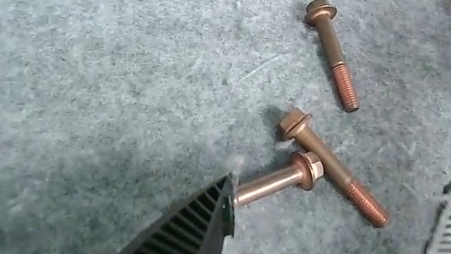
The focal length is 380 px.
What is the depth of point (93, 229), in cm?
15.5
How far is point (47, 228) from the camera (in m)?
0.150
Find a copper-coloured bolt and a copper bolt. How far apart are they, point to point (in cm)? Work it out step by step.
Copper-coloured bolt: pixel (305, 169), depth ≈ 18.5 cm
Copper bolt: pixel (320, 13), depth ≈ 24.7 cm
Offset in the image plane ≈ 9.6 cm
Depth offset = 24.7 - 18.5 = 6.2 cm
Distance = √(offset in the image plane² + depth offset²) = √(9.6² + 6.2²) = 11.4 cm
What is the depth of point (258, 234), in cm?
17.5
